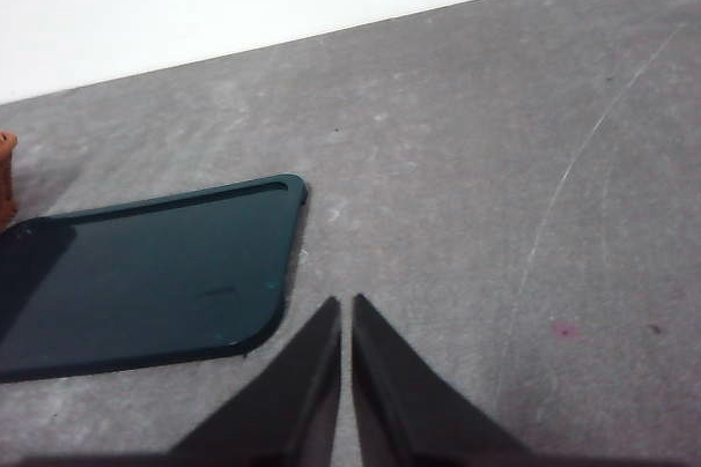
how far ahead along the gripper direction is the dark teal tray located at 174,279 18.8 centimeters.
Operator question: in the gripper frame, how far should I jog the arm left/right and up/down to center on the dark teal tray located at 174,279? It's 11.0 centimeters left and 10.4 centimeters down.
